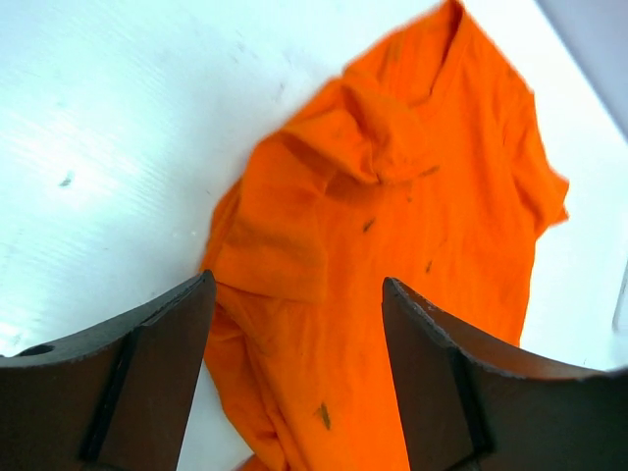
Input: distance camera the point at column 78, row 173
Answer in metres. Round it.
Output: About 0.21 meters.
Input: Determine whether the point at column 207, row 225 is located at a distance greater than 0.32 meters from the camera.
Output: No
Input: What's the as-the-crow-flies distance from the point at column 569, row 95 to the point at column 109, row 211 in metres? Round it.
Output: About 0.49 meters, straight-line.
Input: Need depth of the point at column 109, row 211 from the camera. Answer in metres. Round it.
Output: Depth: 0.22 meters.
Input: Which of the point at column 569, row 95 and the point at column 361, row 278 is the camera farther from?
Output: Looks like the point at column 569, row 95.
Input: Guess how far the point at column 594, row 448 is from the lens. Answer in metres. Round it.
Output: Close to 0.04 meters.
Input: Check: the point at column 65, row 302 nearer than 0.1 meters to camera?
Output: No
